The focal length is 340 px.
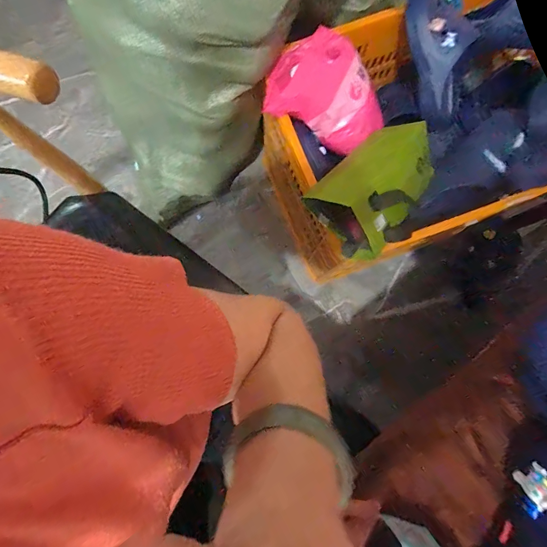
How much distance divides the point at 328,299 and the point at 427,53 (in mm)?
628

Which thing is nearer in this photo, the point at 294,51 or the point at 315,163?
the point at 294,51

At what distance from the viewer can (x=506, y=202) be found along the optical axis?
66.8 cm

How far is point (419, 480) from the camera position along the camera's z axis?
40.3cm

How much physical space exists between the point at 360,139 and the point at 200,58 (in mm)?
337

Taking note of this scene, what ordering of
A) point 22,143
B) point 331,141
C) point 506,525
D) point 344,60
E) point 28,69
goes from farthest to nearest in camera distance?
point 331,141, point 344,60, point 22,143, point 506,525, point 28,69

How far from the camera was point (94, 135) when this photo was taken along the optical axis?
1.064m

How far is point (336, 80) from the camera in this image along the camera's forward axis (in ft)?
1.960

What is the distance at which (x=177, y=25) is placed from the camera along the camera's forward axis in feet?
1.632

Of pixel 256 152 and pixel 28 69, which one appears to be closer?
pixel 28 69

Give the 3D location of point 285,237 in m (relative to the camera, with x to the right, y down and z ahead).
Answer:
(0.036, -0.106, 1.015)

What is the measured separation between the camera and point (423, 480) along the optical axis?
403 mm

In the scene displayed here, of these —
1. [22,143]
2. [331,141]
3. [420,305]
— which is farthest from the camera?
[420,305]

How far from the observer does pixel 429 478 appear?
404mm

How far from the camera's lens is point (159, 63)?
1.894ft

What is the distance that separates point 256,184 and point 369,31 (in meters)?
0.484

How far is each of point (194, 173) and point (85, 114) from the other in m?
0.494

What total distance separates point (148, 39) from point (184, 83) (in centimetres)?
8.7

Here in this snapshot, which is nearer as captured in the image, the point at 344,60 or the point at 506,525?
the point at 506,525

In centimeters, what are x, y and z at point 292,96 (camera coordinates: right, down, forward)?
(3.4, -31.3, 59.4)

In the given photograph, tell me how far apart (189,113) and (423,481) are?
729 millimetres

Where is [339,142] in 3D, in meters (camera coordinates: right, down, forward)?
(0.135, -0.268, 0.691)

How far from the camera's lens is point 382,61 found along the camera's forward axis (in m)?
0.850
